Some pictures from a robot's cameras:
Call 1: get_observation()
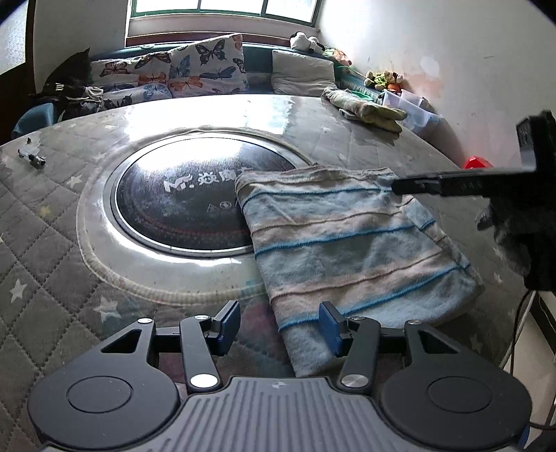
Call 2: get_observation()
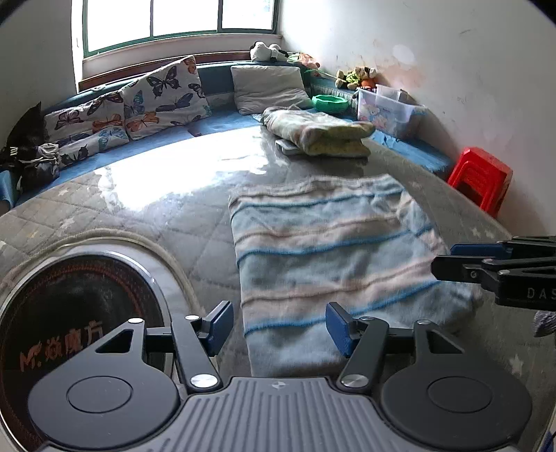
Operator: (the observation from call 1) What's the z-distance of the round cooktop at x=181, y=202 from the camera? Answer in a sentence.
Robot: Its depth is about 10.1 in.
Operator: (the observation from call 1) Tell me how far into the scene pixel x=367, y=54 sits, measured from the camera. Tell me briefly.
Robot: Somewhere near 73.3 in.
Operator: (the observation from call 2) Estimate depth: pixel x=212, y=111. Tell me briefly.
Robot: Maybe 65.7 in.
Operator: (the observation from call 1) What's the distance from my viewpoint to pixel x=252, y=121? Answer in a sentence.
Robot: Pixel x=252, y=121 sits about 16.9 in away.
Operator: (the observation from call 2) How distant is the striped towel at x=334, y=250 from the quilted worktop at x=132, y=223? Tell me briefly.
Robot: Roughly 9.2 in.
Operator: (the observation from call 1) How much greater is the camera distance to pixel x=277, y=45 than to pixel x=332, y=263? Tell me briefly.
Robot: By about 65.1 in.
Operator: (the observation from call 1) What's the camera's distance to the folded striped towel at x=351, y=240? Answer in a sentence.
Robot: The depth is 8.7 in.
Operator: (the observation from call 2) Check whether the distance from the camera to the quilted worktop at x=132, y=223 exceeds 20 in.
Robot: no
